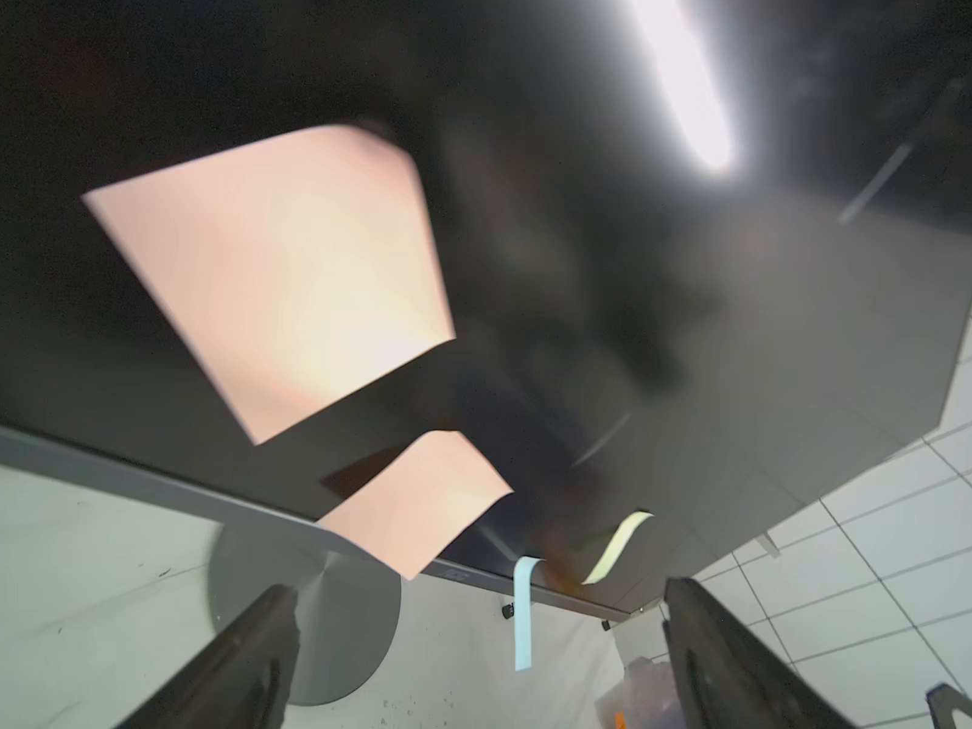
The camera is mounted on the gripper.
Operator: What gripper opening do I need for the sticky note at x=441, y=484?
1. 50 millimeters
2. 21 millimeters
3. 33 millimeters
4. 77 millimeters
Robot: 4
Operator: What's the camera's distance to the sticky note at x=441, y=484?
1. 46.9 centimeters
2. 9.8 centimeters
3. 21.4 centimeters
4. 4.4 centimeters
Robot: 3
